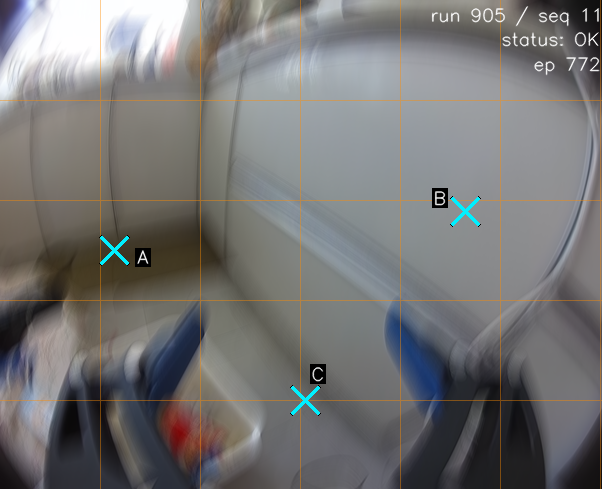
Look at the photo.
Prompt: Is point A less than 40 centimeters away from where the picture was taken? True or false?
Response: False.

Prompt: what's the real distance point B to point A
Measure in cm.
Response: 117.6 centimeters.

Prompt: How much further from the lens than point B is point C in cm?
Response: 28.7 centimeters.

